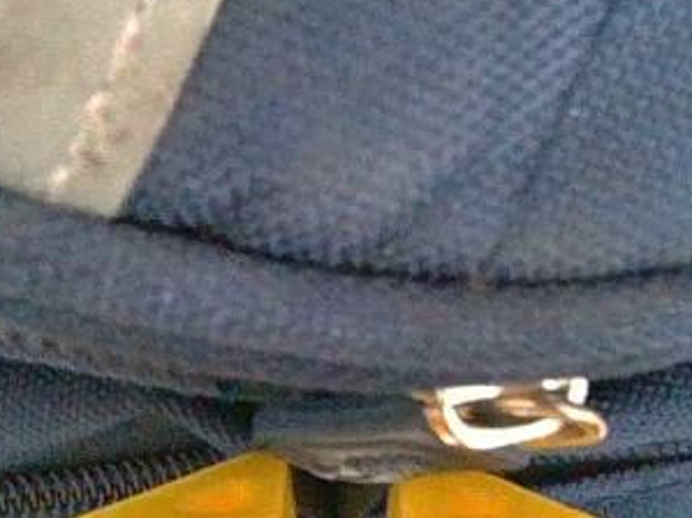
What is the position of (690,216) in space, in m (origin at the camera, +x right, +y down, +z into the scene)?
(0.026, -0.003, 0.068)

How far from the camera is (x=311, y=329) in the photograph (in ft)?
0.209

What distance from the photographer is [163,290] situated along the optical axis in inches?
2.40

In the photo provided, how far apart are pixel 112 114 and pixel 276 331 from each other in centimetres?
1.9

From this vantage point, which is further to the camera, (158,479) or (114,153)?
(158,479)

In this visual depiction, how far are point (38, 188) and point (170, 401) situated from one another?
0.087ft

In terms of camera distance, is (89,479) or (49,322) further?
(89,479)

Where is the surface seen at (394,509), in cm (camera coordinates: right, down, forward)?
(0.4, 2.3, 8.3)

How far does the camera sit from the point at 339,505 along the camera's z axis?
0.091 meters

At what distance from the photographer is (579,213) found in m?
0.066

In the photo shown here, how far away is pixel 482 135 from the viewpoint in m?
0.062

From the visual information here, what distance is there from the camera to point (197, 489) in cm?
8.0

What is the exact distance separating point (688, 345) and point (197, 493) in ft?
0.141

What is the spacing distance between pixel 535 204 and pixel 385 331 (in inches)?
0.56

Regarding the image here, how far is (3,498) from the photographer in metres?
0.088

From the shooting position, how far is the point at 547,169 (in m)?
0.064

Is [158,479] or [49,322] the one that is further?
[158,479]

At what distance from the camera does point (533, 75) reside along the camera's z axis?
6.1cm

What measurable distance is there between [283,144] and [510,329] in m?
0.022

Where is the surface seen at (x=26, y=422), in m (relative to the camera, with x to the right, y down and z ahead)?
(-0.029, 0.015, 0.081)
